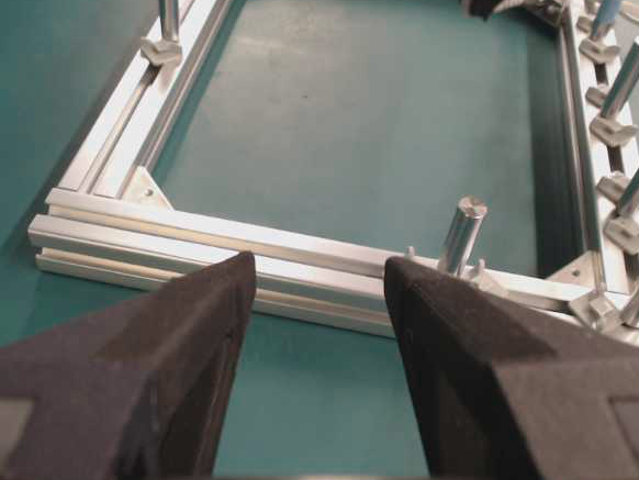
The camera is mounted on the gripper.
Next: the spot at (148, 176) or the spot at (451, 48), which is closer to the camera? That would be the spot at (148, 176).
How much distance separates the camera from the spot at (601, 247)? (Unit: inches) Maybe 14.1 inches.
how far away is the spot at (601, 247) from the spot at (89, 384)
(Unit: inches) I get 13.1 inches.
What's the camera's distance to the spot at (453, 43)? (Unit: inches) I'd say 20.3 inches.
